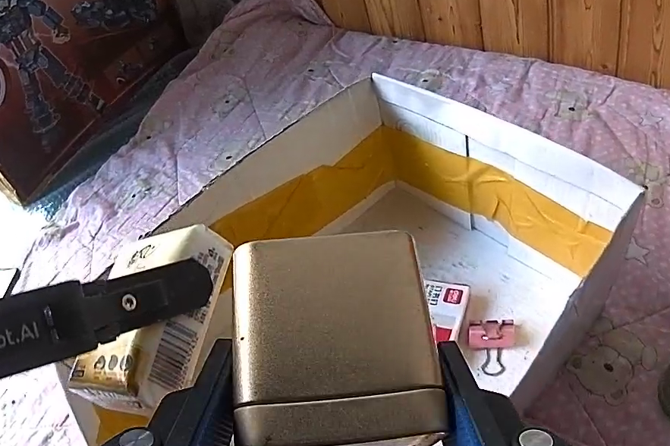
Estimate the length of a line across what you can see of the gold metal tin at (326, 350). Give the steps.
True span ≈ 4.4 cm
Edge pixels: (233, 358), (434, 342)
Span in pixels = √((434 - 233)² + (358 - 342)²) = 202 px
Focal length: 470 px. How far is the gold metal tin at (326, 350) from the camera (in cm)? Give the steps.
Distance = focal length × true span / span in pixels = 470 × 4.4 / 202 = 10.2 cm
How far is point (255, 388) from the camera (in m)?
0.093
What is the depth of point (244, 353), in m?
0.098
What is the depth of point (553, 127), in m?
0.434
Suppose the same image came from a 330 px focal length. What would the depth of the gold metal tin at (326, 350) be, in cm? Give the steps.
Distance = focal length × true span / span in pixels = 330 × 4.4 / 202 = 7.2 cm
